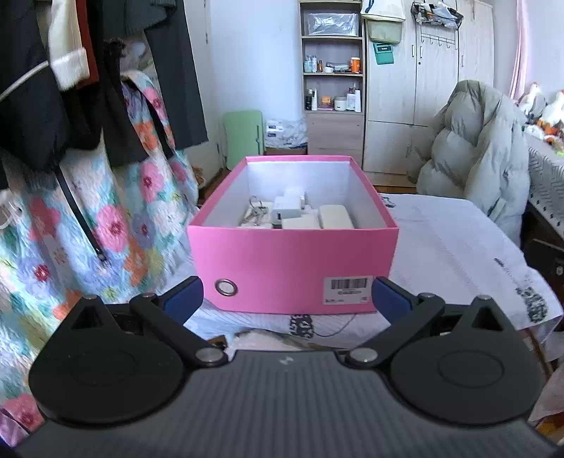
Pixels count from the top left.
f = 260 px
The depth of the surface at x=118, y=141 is 30.7 inches.
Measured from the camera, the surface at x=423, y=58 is 59.5 inches away.
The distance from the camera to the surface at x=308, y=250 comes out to 9.2 inches.
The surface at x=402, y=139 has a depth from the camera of 74.9 inches.
